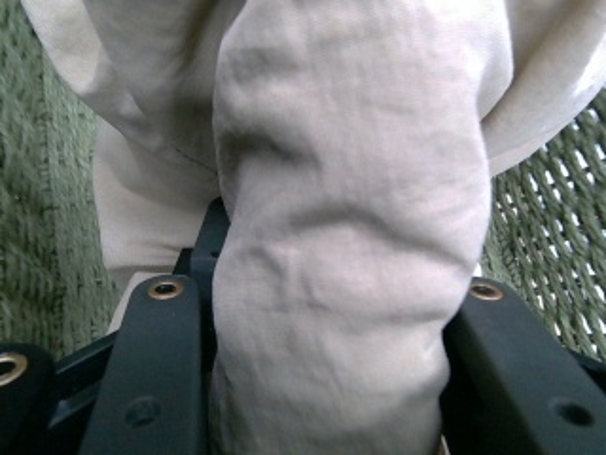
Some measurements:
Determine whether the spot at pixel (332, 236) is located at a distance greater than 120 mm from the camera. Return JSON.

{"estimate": false}

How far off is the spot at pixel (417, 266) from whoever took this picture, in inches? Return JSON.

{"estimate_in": 2.5}

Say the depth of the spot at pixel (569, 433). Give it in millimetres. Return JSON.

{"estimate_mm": 52}

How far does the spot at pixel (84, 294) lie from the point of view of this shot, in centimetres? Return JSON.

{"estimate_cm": 19.9}

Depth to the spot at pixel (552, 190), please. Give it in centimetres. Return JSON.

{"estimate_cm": 21.7}

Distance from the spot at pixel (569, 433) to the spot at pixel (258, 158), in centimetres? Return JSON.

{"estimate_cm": 5.6}

